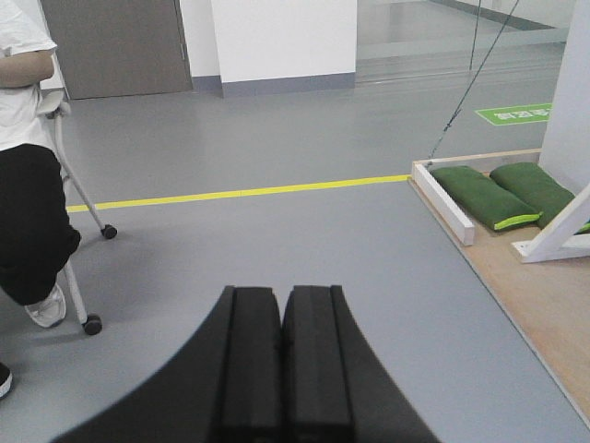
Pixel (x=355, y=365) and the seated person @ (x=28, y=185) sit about 1.17 meters from each other.
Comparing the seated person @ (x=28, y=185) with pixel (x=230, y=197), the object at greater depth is pixel (x=230, y=197).
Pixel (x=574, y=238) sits 1.52 meters from the camera.
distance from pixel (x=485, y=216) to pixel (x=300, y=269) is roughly 0.70 meters
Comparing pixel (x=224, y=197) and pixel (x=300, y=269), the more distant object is pixel (x=224, y=197).
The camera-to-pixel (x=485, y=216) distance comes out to 1.65 meters.
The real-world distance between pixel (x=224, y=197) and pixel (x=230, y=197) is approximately 0.03 meters.
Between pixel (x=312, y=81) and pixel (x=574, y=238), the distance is 2.17 meters.
